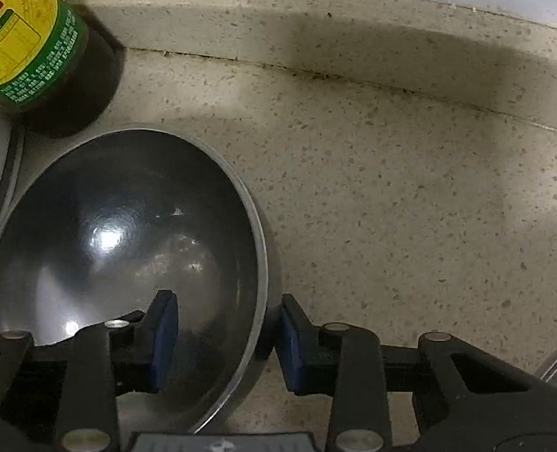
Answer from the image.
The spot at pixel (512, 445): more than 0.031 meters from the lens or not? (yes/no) yes
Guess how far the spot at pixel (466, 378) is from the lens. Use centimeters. about 8.3 centimeters
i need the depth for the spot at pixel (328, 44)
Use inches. about 7.0 inches
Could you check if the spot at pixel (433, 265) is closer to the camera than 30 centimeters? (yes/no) yes
